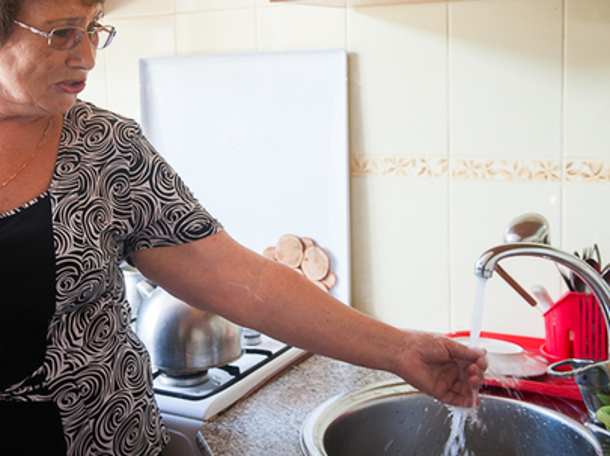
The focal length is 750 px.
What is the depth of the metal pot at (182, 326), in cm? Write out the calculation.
Edge pixels: (140, 307), (240, 356)
Physical span ≈ 21.5 cm
Apparent span = √((240 − 140)² + (356 − 307)²) = 111 px
Distance = focal length × physical span ÷ apparent span = 750 × 21.5 ÷ 111 = 145.3 cm
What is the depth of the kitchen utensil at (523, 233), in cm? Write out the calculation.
Edge pixels: (539, 213), (524, 299)
Physical span ≈ 16.7 cm
Apparent span = √((539 − 524)² + (299 − 213)²) = 87 px
Distance = focal length × physical span ÷ apparent span = 750 × 16.7 ÷ 87 = 144.0 cm
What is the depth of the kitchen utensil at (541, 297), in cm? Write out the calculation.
Edge pixels: (534, 284), (548, 310)
Physical span ≈ 5.9 cm
Apparent span = √((548 − 534)² + (310 − 284)²) = 30 px
Distance = focal length × physical span ÷ apparent span = 750 × 5.9 ÷ 30 = 147.5 cm
